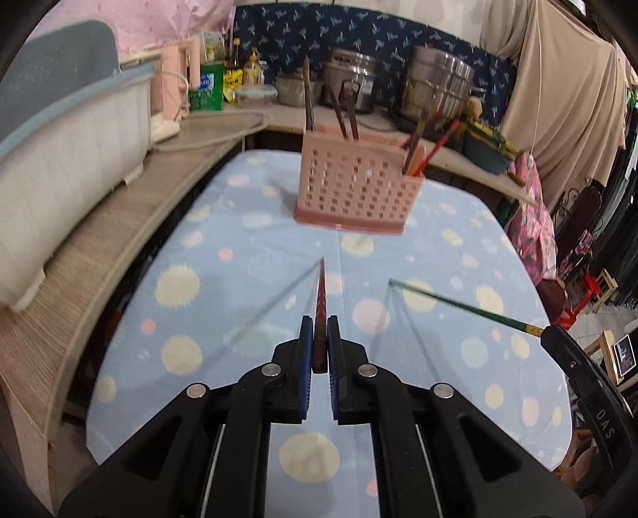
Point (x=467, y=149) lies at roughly seven hundred sixty-three millimetres from the camera.
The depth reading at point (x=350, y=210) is three hundred sixty-four millimetres.
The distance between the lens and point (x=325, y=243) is three hundred fifty-six millimetres.
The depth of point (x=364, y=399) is sixty-eight millimetres.
